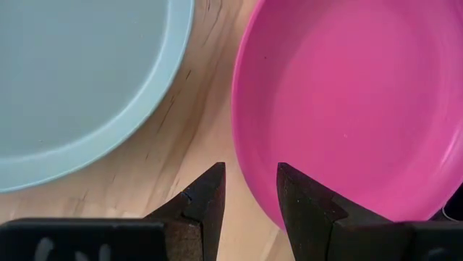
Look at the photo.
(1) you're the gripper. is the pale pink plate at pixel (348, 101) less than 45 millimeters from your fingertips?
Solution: Nope
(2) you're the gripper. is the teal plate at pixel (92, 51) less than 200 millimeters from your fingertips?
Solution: Yep
